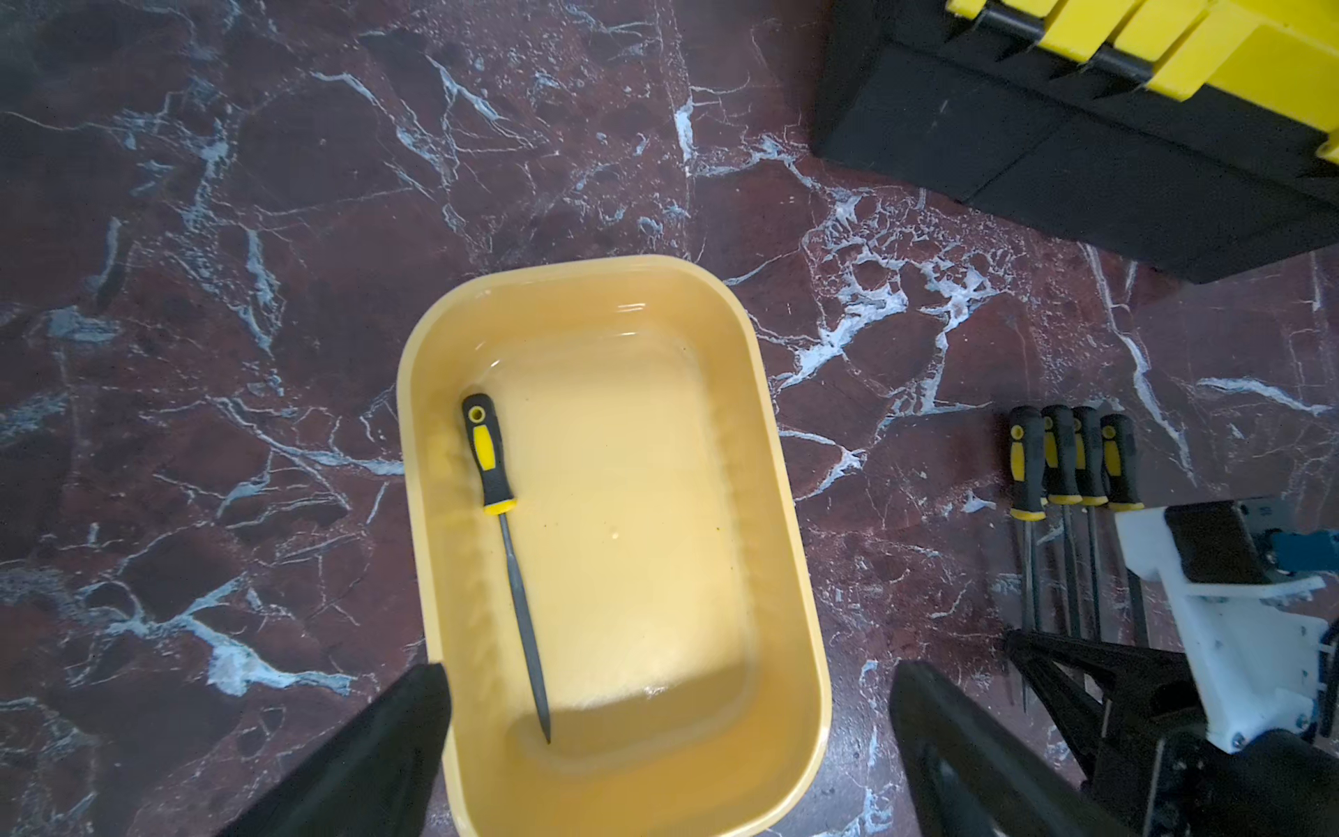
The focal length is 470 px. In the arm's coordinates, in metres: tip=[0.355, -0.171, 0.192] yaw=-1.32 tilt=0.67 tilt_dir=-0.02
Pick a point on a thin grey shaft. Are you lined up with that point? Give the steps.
Thin grey shaft: at (513, 568)
Going straight down, the gripper lands at: (606, 571)
Offset right in the image ≈ -0.049 m
Offset up in the image ≈ 0.003 m
Image right, in the arm's axes = (cos(yaw), sin(yaw)) = (cos(-1.32), sin(-1.32)) = (0.248, -0.969)
Image up, in the arm's axes = (-sin(yaw), cos(yaw)) = (0.969, 0.248)
Move = offset right × image right + offset up × image up = -0.049 × (0.248, -0.969) + 0.003 × (0.969, 0.248) = (-0.009, 0.048) m
Target = tip + move = (0.355, -0.171) + (-0.009, 0.048) = (0.346, -0.123) m
Length of the move = √((-0.009)² + 0.048²) = 0.049 m
Lined up (within 0.02 m)? 0.049 ≥ 0.02, so no
